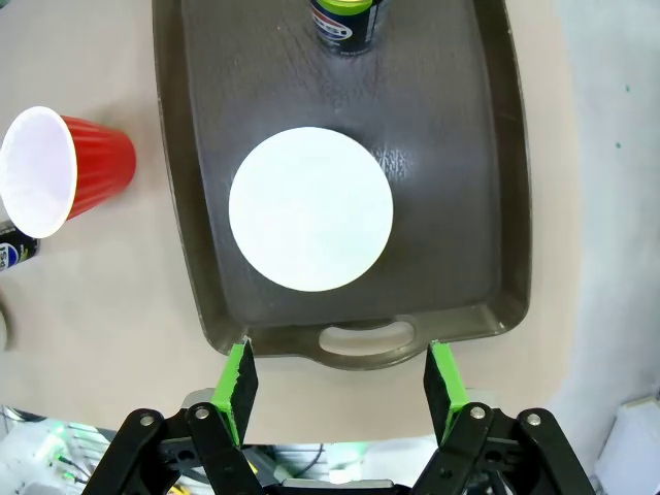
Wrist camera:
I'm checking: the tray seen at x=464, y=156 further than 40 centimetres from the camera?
No.

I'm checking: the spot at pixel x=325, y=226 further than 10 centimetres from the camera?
Yes.

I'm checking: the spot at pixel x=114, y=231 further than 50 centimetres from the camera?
No.

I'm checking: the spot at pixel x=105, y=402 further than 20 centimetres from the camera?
Yes.

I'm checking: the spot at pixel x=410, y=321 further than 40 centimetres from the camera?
No.

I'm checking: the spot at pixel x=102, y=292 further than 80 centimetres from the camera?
No.

